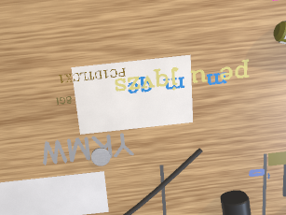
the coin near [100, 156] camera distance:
0.393 metres.
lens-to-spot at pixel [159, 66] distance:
0.378 metres.
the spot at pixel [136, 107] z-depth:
0.386 metres.
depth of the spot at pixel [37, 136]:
0.383 metres.
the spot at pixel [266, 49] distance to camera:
0.384 metres.
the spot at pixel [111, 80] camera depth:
0.376 metres.
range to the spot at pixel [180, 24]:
0.370 metres.
